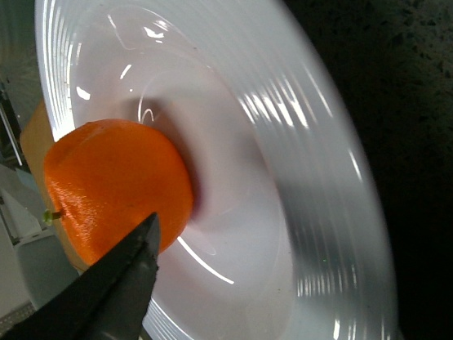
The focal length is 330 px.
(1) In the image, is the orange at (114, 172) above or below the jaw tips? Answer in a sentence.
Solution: The orange at (114, 172) appears above the jaw tips in the image.
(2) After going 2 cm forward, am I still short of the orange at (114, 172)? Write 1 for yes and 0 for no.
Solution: 1
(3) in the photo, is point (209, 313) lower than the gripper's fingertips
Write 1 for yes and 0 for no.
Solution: 1.
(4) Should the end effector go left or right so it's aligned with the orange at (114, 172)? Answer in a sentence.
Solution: In the photo, the orange at (114, 172) is found to the left of the gripper.
